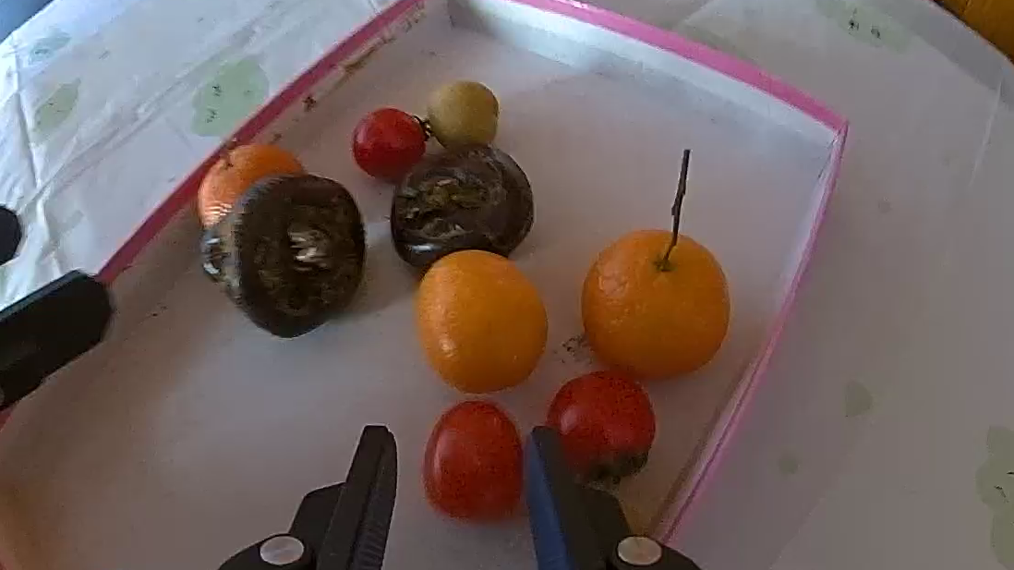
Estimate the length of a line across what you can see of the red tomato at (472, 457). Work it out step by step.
Physical size ≈ 3.1 cm
Opposite edges: (472, 400), (472, 522)
Size in pixels = 522 − 400 = 122 px
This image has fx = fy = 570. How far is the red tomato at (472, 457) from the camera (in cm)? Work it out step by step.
Distance = focal length × physical size / size in pixels = 570 × 3.1 / 122 = 14.5 cm
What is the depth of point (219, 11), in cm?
31.4
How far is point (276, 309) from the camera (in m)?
0.158
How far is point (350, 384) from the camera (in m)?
0.169
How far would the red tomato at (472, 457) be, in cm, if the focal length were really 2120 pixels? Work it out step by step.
Distance = focal length × physical size / size in pixels = 2120 × 3.1 / 122 = 53.9 cm
